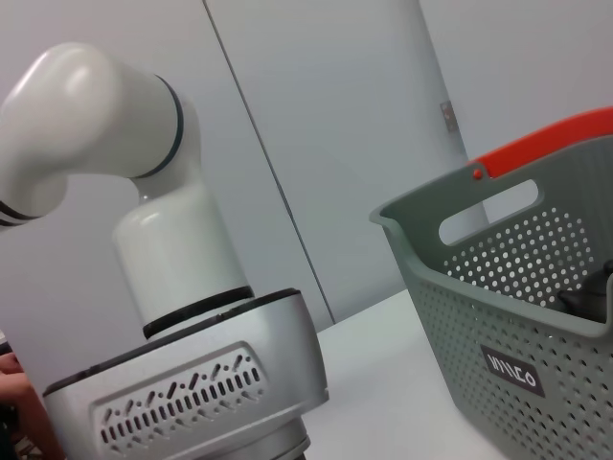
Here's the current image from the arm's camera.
camera to the surface at x=420, y=220 distance pls
(1) 1016 millimeters
(2) 719 millimeters
(3) 1434 millimeters
(4) 510 millimeters
Answer: (4)
What's the spatial distance between the surface at x=433, y=341 and the surface at x=288, y=115?
(1) 709 millimeters
(2) 1267 millimeters
(3) 396 millimeters
Answer: (3)
quick q: the surface at x=595, y=33 under 400 millimeters from the cam?
(1) No
(2) Yes
Answer: (1)
what is distance of the surface at x=395, y=253 to the camera
(1) 463 millimeters
(2) 229 millimeters
(3) 114 millimeters
Answer: (1)
